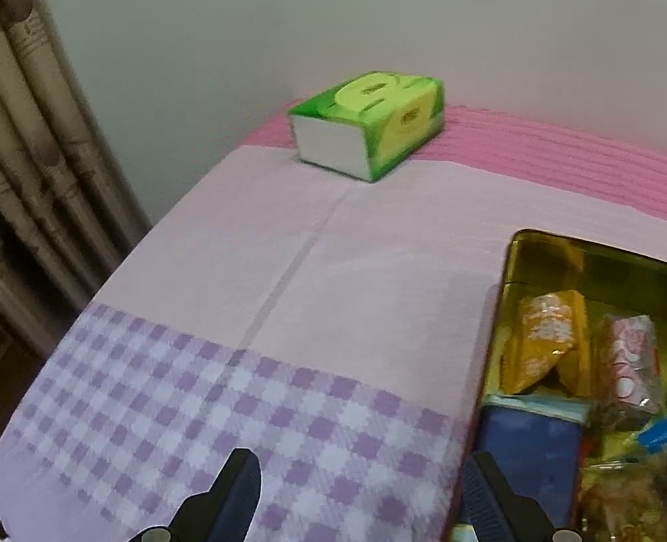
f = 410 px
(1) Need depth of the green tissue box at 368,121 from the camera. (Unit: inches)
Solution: That's 13.2 inches.
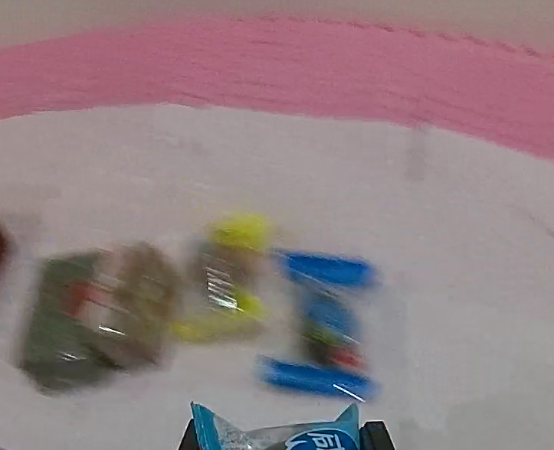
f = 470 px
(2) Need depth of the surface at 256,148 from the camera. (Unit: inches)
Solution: That's 11.3 inches.
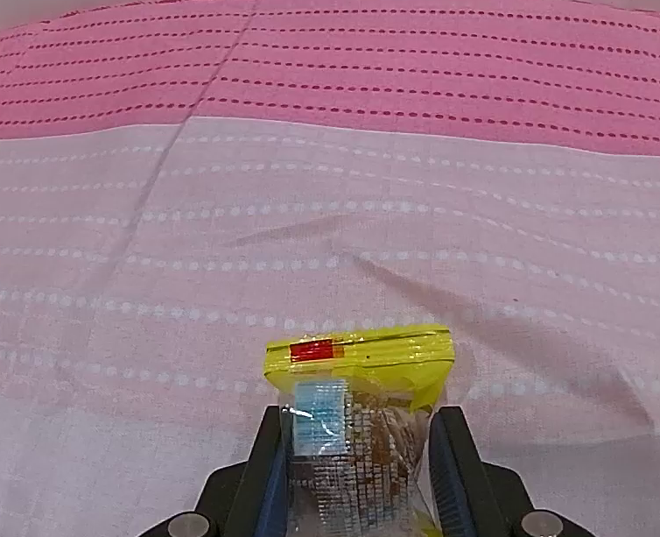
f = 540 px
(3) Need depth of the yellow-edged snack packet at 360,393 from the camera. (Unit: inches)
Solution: That's 4.4 inches.
